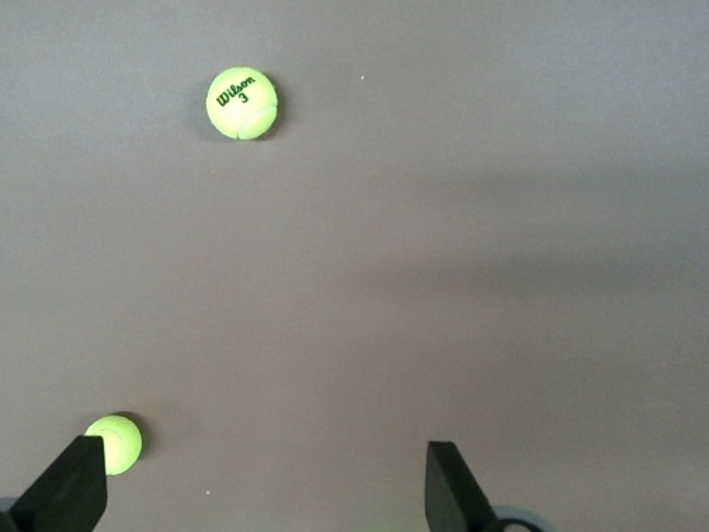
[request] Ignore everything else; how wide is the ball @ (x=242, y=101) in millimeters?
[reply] 67 millimetres
